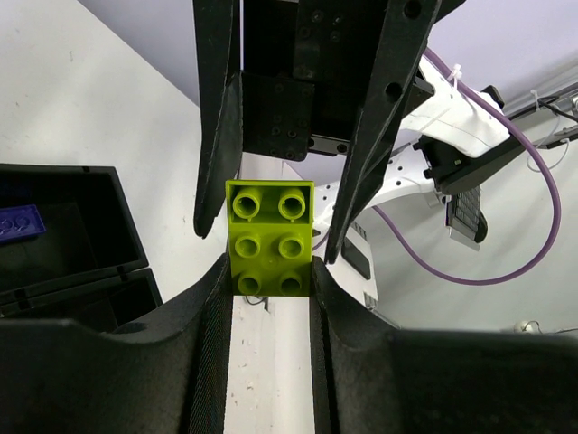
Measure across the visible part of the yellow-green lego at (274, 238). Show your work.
Real size ≈ 3.1 cm
Endpoints: (228, 238), (312, 238)
Size in pixels = 312 - 228 = 84 px
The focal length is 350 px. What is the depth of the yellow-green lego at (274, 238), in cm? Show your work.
Distance from the camera = focal length * real size / size in pixels = 350 * 3.1 / 84 = 12.9 cm
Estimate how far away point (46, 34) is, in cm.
48.0
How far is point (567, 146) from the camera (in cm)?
97.1
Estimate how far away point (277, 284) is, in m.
0.11
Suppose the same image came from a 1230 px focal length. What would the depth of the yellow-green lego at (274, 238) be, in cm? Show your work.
Distance from the camera = focal length * real size / size in pixels = 1230 * 3.1 / 84 = 45.4 cm
